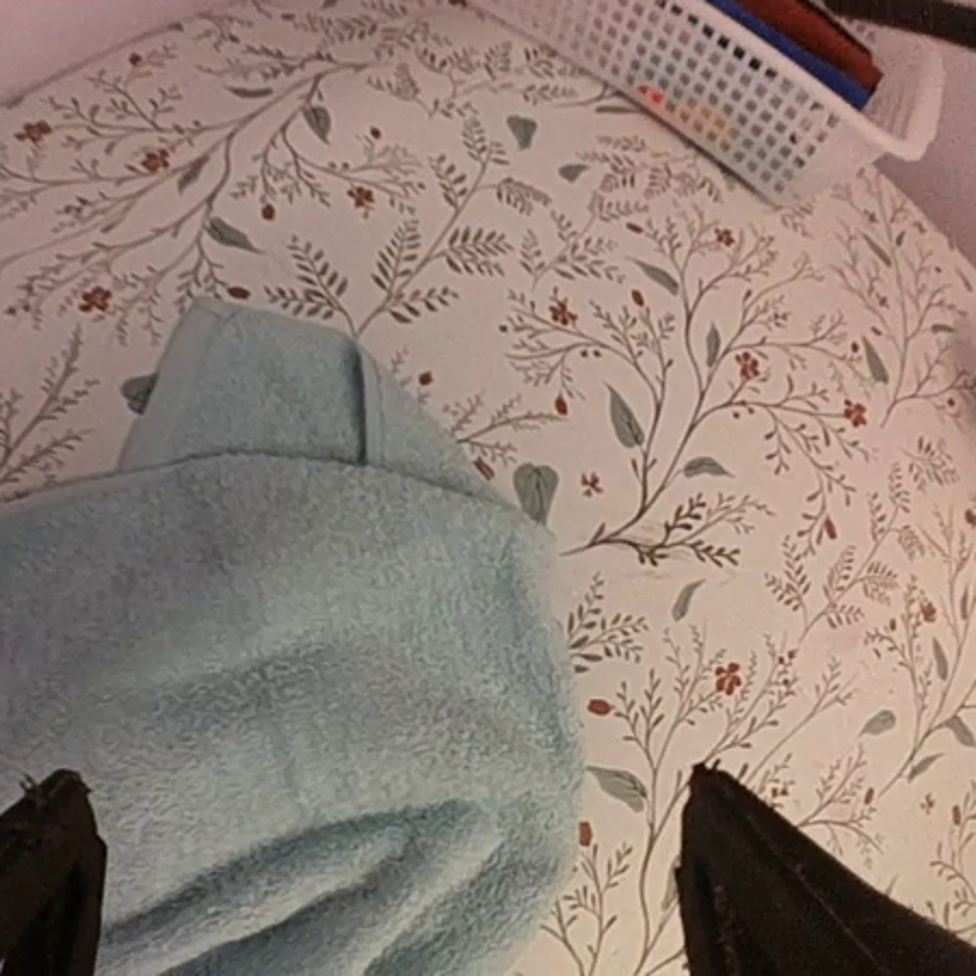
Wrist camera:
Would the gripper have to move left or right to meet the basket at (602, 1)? right
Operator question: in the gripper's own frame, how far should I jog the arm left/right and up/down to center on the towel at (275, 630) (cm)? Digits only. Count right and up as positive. [-3.7, -6.7]
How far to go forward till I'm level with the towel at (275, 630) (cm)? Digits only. 12.2
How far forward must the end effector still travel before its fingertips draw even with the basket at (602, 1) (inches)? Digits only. 15.1
